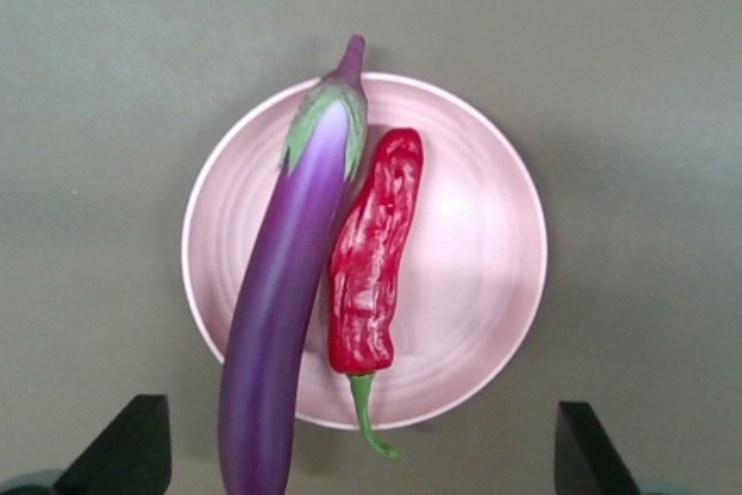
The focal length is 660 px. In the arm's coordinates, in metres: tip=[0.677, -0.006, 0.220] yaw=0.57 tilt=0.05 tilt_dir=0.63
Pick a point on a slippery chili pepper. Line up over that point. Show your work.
Slippery chili pepper: at (363, 268)
Spot straight below the gripper: (369, 281)
Error right in the image ≈ -0.004 m
Error up in the image ≈ 0.007 m
Image right, in the arm's axes = (cos(yaw), sin(yaw)) = (cos(0.57), sin(0.57)) = (0.842, 0.540)
Image up, in the arm's axes = (-sin(yaw), cos(yaw)) = (-0.540, 0.842)
Move = error right × image right + error up × image up = -0.004 × (0.842, 0.540) + 0.007 × (-0.540, 0.842) = (-0.007, 0.004) m
New position = tip + move = (0.677, -0.006) + (-0.007, 0.004) = (0.670, -0.002) m
Distance to move = √((-0.007)² + 0.004²) = 0.008 m
Lined up to begin with (within 0.02 m)? 0.008 < 0.02, so yes
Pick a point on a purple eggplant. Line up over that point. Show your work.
Purple eggplant: at (326, 139)
Spot straight below the gripper: (369, 281)
Error right in the image ≈ -0.019 m
Error up in the image ≈ 0.074 m
Image right, in the arm's axes = (cos(yaw), sin(yaw)) = (cos(0.57), sin(0.57)) = (0.842, 0.540)
Image up, in the arm's axes = (-sin(yaw), cos(yaw)) = (-0.540, 0.842)
Move = error right × image right + error up × image up = -0.019 × (0.842, 0.540) + 0.074 × (-0.540, 0.842) = (-0.056, 0.052) m
New position = tip + move = (0.677, -0.006) + (-0.056, 0.052) = (0.621, 0.046) m
Distance to move = √((-0.056)² + 0.052²) = 0.076 m
Lined up to begin with (within 0.02 m)? 0.076 ≥ 0.02, so no
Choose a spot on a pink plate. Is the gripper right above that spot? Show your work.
Pink plate: at (473, 272)
Spot straight below the gripper: (369, 281)
Error right in the image ≈ 0.060 m
Error up in the image ≈ -0.005 m
Image right, in the arm's axes = (cos(yaw), sin(yaw)) = (cos(0.57), sin(0.57)) = (0.842, 0.540)
Image up, in the arm's axes = (-sin(yaw), cos(yaw)) = (-0.540, 0.842)
Move = error right × image right + error up × image up = 0.060 × (0.842, 0.540) + (-0.005) × (-0.540, 0.842) = (0.053, 0.028) m
New position = tip + move = (0.677, -0.006) + (0.053, 0.028) = (0.730, 0.022) m
Distance to move = √(0.053² + 0.028²) = 0.060 m
Lined up (within 0.02 m)? 0.060 ≥ 0.02, so no
